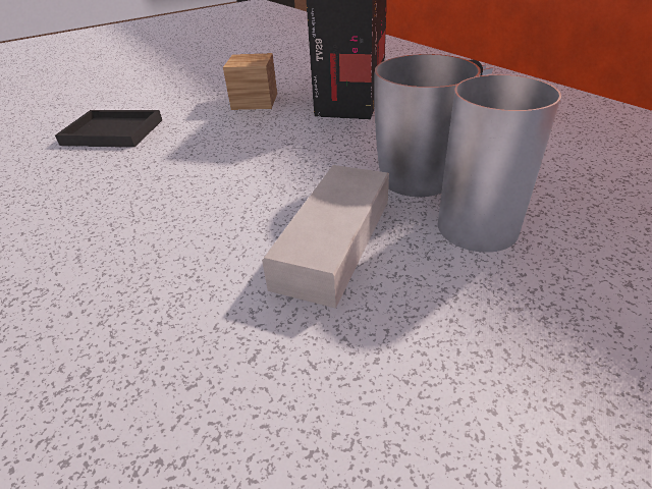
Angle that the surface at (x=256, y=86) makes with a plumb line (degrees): 0
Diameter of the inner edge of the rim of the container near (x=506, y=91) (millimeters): 58
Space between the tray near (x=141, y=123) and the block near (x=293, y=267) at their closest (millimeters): 235
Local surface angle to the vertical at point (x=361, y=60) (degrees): 0
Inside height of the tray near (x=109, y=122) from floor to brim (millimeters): 8
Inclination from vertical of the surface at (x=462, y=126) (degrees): 0
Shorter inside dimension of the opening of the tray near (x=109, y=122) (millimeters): 60
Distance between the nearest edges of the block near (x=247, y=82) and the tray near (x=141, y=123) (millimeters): 80
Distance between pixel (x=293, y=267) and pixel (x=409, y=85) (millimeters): 205
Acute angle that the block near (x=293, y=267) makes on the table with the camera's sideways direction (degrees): 69
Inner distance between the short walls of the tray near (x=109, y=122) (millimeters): 79
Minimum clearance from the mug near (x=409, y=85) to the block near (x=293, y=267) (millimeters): 14
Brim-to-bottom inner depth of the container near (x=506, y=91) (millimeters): 97
